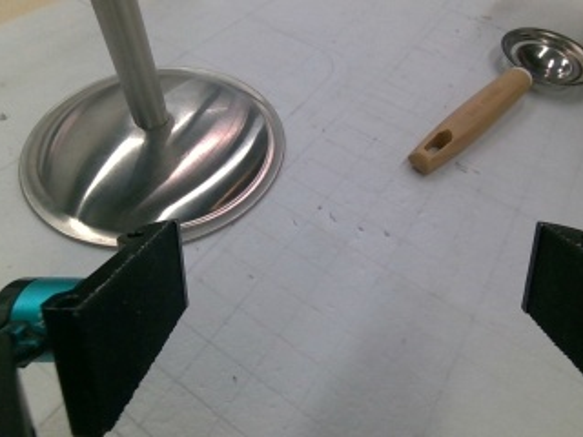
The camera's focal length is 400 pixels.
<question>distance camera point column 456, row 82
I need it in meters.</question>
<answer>About 0.291 m.</answer>
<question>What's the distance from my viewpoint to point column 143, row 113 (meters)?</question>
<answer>The camera is 0.216 m from point column 143, row 113.</answer>
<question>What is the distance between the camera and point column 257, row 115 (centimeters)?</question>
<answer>25.5 cm, roughly.</answer>
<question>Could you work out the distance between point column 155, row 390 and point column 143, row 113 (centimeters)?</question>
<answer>Around 13.9 cm, point to point.</answer>
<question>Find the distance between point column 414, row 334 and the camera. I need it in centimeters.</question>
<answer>Somewhere near 17.8 cm.</answer>
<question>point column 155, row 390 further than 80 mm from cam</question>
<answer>Yes</answer>
